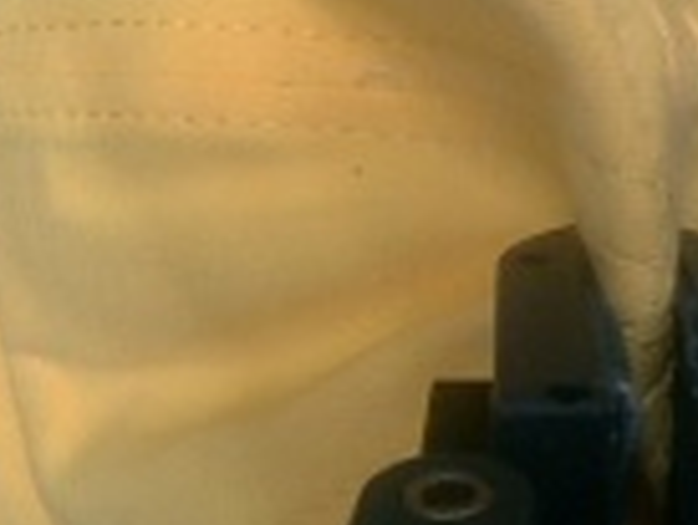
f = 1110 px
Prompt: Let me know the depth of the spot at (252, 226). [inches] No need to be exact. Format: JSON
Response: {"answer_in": 6}

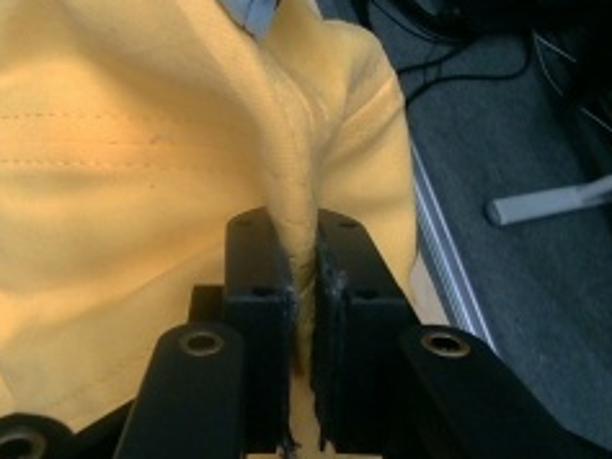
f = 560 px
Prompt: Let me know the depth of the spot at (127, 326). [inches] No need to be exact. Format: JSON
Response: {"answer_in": 5}

